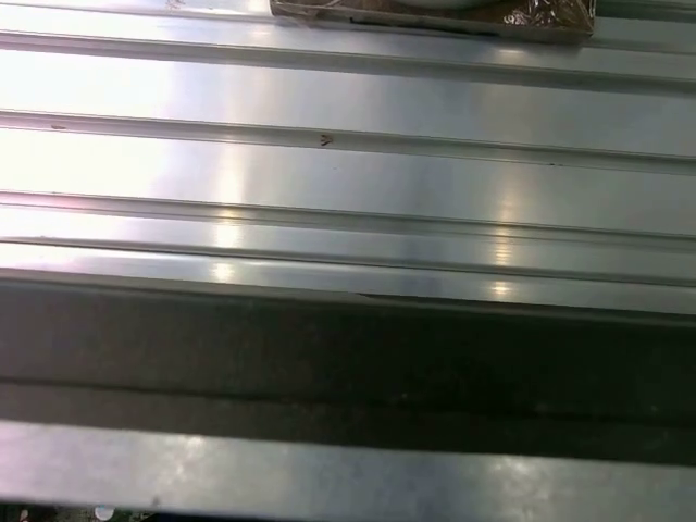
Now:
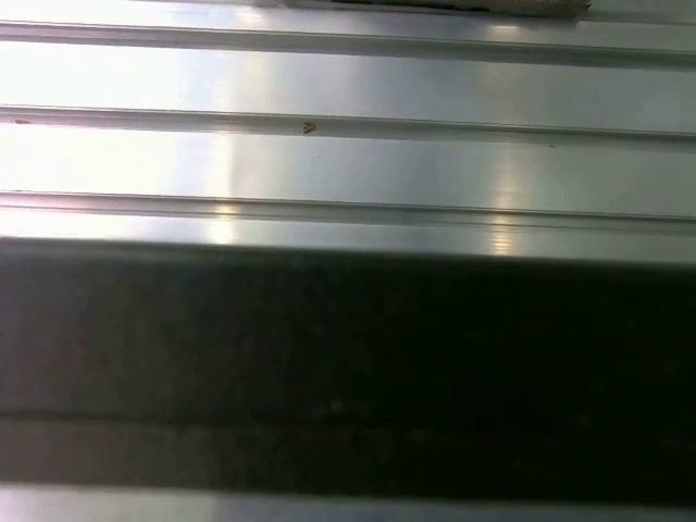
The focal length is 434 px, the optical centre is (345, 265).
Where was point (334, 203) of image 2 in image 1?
[345, 215]
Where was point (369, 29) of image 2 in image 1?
[383, 50]
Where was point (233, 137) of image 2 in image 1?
[248, 147]
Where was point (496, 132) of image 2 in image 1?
[503, 150]
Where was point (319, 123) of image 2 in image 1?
[336, 136]
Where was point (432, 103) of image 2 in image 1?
[442, 121]
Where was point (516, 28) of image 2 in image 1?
[523, 53]
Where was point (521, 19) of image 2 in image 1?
[528, 44]
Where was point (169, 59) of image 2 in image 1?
[187, 71]
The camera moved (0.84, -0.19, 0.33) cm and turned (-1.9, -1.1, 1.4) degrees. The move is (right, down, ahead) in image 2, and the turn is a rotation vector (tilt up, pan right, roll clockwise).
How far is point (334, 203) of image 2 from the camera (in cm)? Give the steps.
Match in image 1: (345, 215)
Lens distortion: small
Corrected for the turn = (345, 215) rotated by (1.9, 1.1, -1.4) degrees = (352, 200)
Parallax in x = 352 - 334 = 18 px
Pixels from centre = 352 - 345 = 7 px
Depth = (focal length × move right - pixels from centre × move ahead) / parallax = (434 × 0.84 - 7 × 0.33) / 18 = (364.56 - 2.31) / 18 = 362.25 / 18 = 20.1 cm
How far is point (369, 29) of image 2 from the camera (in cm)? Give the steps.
Match in image 1: (383, 50)
Lens distortion: small
Corrected for the turn = (383, 50) rotated by (1.9, 1.1, -1.4) degrees = (387, 30)
Parallax in x = 387 - 369 = 18 px
Pixels from centre = 387 - 345 = 42 px
Depth = (focal length × move right - pixels from centre × move ahead) / parallax = (434 × 0.84 - 42 × 0.33) / 18 = (364.56 - 13.86) / 18 = 350.7 / 18 = 19.5 cm
